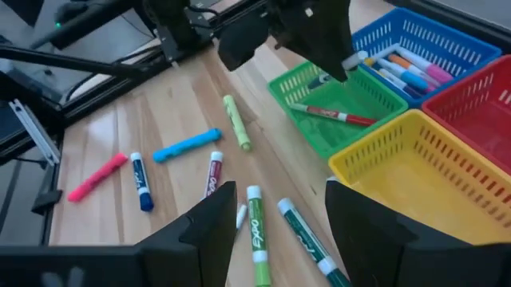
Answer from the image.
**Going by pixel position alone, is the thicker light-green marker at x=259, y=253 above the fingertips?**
No

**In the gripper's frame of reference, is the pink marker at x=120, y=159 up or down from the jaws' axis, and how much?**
Down by 130 millimetres

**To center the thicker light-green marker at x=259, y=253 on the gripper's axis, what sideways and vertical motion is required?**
Left by 7 millimetres, down by 156 millimetres

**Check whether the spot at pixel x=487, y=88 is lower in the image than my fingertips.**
No

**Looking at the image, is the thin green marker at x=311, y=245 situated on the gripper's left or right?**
Right

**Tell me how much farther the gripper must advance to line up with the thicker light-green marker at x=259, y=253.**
128 millimetres

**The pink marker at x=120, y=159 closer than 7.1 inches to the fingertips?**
No

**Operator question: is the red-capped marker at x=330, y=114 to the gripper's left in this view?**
No

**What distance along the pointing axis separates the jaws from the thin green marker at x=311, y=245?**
122 millimetres

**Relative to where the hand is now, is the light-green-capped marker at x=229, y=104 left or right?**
Left

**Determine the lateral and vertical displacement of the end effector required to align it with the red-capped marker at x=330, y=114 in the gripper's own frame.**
Right by 93 millimetres, down by 31 millimetres

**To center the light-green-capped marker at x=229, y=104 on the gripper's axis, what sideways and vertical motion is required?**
Left by 57 millimetres, down by 34 millimetres

